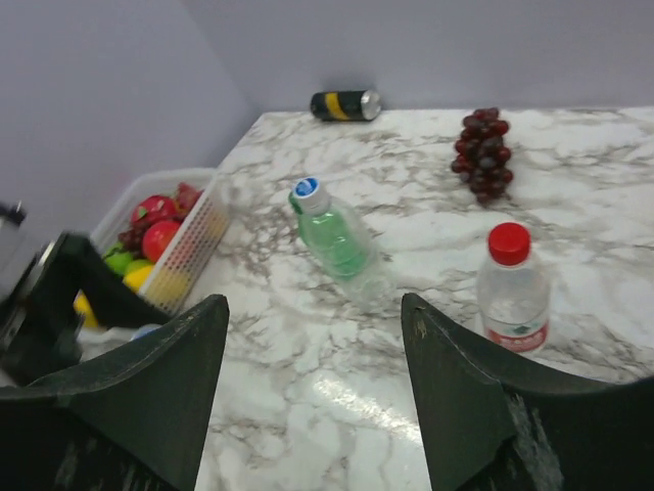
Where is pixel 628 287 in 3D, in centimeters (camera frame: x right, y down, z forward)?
(31.2, 4.2, 41.3)

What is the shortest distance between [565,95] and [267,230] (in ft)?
1.712

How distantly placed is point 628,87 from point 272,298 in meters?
0.582

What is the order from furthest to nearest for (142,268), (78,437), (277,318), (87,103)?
1. (87,103)
2. (142,268)
3. (277,318)
4. (78,437)

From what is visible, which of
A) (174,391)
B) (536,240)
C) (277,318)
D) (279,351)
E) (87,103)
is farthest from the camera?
(87,103)

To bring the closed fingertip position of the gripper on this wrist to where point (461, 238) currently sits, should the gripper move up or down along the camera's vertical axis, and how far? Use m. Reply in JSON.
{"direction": "up", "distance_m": 0.031}

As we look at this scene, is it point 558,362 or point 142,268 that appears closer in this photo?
point 558,362

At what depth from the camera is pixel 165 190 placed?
0.828m

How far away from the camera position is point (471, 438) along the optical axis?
74 mm

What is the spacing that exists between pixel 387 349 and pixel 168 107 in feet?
2.352

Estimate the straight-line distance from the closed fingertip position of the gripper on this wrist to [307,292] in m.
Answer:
0.451

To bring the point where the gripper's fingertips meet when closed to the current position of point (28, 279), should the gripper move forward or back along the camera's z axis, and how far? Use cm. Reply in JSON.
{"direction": "forward", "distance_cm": 11.5}

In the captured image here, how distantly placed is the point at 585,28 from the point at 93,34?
80.9 cm

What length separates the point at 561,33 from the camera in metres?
0.526

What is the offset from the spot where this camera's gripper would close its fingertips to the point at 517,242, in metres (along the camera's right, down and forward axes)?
(0.148, -0.023, 0.152)

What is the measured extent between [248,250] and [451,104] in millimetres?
444

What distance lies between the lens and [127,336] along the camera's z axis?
360 mm

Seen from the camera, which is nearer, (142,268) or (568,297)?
(568,297)

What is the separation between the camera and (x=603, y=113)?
566 mm

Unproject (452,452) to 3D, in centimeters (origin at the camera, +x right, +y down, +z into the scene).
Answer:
(2.7, 4.4, 8.6)

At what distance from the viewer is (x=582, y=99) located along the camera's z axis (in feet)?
1.911

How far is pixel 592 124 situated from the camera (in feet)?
1.844

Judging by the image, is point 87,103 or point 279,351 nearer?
point 279,351

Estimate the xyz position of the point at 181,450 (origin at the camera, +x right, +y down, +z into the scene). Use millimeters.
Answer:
(-37, 51, 100)

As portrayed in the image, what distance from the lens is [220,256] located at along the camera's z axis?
737 millimetres

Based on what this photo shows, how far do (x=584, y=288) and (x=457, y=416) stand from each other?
43.1 centimetres

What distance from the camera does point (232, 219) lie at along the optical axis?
79.3 cm
